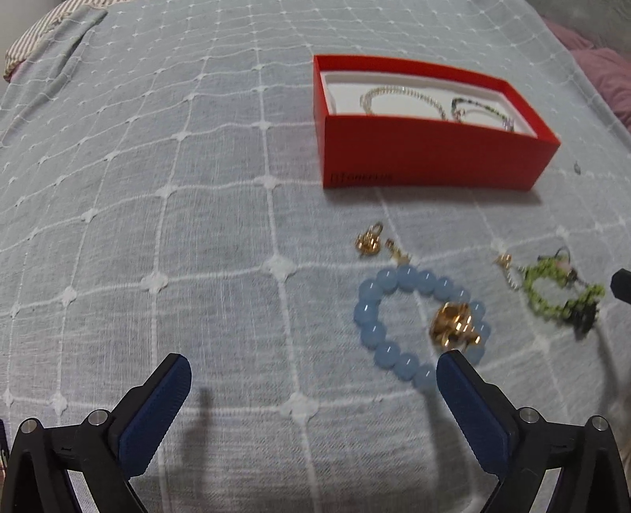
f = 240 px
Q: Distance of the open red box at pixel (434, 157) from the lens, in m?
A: Roughly 0.162 metres.
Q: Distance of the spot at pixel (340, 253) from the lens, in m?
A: Roughly 0.153 metres.
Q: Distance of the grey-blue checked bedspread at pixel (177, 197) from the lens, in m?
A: Roughly 0.172 metres.
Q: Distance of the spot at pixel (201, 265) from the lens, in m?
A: Roughly 0.147 metres.
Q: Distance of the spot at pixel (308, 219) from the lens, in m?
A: Roughly 0.164 metres.
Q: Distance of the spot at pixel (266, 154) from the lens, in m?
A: Roughly 0.194 metres.
